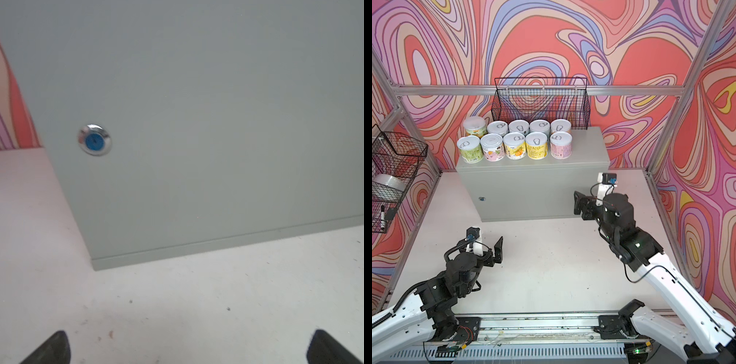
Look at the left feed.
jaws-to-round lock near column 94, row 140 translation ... Left: 8.0 cm, up: 4.1 cm and forward: 15.4 cm
